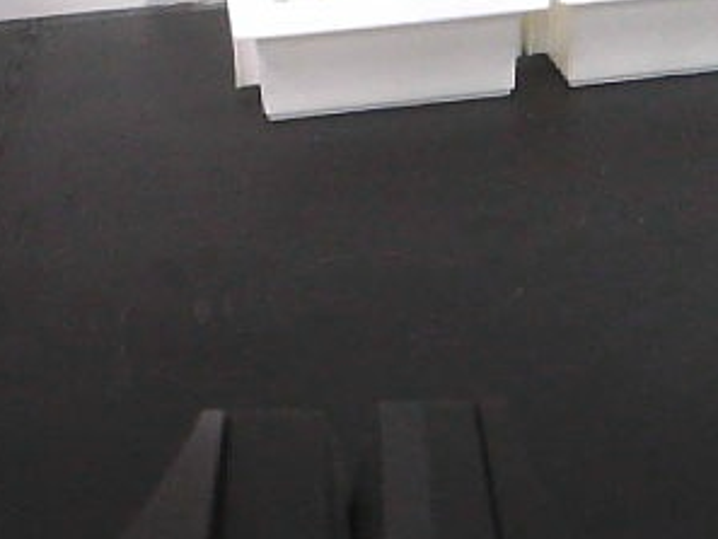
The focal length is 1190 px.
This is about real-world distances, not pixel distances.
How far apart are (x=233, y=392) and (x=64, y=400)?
6.0cm

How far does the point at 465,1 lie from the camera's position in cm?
56.9

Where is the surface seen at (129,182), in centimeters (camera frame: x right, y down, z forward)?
(-10.9, -4.1, 56.3)

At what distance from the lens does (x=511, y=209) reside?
51.6cm

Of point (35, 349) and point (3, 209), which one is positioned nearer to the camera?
point (35, 349)

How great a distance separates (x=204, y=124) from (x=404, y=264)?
7.04 inches

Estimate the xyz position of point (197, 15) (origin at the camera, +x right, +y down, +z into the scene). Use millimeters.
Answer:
(-105, -165, 764)

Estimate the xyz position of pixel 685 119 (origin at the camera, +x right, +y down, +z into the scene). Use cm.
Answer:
(15.9, -7.3, 58.3)

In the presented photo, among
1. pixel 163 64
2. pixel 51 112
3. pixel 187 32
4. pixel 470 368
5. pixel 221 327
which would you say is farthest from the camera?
pixel 187 32

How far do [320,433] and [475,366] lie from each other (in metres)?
0.32

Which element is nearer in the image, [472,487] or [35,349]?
[472,487]

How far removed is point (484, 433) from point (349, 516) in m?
0.01

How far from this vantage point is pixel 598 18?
59.7 centimetres

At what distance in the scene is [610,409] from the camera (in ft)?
1.30

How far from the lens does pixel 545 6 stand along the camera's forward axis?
572mm

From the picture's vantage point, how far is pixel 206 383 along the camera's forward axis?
42.5 centimetres

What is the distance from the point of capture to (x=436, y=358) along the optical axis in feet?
1.40

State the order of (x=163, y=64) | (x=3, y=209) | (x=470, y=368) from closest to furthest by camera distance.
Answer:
(x=470, y=368), (x=3, y=209), (x=163, y=64)

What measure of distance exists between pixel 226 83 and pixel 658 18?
235 millimetres

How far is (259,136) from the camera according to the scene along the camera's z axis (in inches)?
23.50

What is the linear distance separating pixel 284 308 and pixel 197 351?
0.04m

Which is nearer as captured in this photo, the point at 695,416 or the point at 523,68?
the point at 695,416

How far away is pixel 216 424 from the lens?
10.9cm
